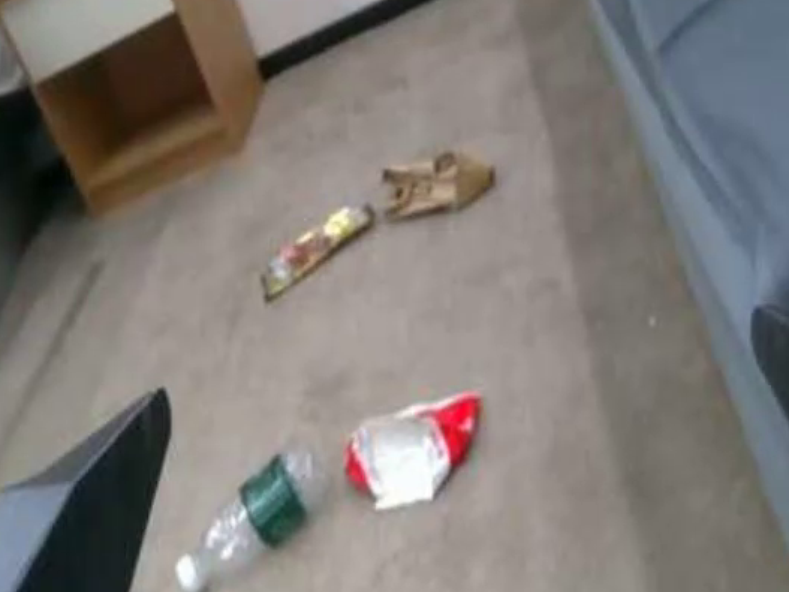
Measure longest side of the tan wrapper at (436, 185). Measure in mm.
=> My estimate is 173 millimetres.
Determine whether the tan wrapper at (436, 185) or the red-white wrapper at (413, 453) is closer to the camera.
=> The red-white wrapper is closer to the camera.
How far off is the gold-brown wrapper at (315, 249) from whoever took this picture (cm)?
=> Close to 120.3 centimetres.
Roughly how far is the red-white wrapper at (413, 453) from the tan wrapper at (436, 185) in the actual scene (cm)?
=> ~42.4 centimetres
